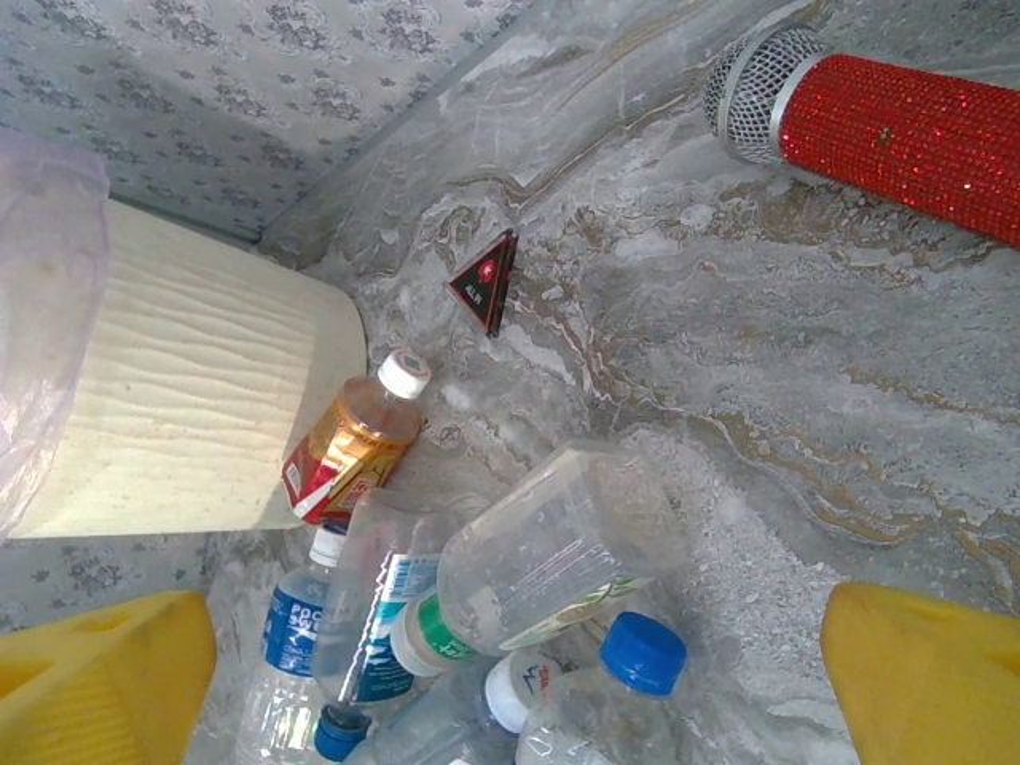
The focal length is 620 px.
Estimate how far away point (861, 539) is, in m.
0.216
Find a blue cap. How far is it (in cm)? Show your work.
Position in the image: (643, 652)
Edges: (608, 636), (679, 672)
Size in the image = √((679 - 608)² + (672 - 636)²) = 80 px
Actual size ≈ 2.9 cm
Depth = focal length × actual size / size in the image = 620 × 2.9 / 80 = 22.5 cm
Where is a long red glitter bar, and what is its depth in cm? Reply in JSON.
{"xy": [921, 139], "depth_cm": 18.9}
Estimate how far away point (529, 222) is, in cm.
38.3
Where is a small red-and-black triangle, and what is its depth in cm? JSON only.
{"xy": [480, 286], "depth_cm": 39.4}
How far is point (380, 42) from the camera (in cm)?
49.3
